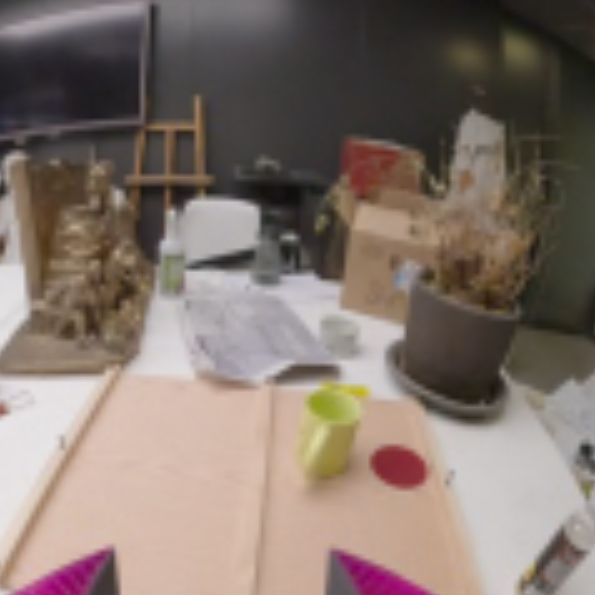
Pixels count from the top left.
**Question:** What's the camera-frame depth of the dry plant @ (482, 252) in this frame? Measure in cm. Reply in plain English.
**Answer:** Looking through the camera, the dry plant @ (482, 252) is about 78.3 centimeters away.

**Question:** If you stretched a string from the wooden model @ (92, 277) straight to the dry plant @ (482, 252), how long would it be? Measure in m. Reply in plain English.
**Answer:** Straight-line distance, the wooden model @ (92, 277) to the dry plant @ (482, 252): 0.732 meters.

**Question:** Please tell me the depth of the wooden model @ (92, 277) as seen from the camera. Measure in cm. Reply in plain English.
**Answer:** The z-distance from the camera to the wooden model @ (92, 277) is 75.3 centimeters.

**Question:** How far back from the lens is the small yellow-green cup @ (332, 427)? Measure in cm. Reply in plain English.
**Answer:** The small yellow-green cup @ (332, 427) appears at a camera distance of 52.8 centimeters.

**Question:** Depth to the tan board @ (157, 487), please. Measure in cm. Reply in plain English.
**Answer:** From the lens, the tan board @ (157, 487) is about 49.9 centimeters away.

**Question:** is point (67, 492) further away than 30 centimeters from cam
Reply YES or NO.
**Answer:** YES.

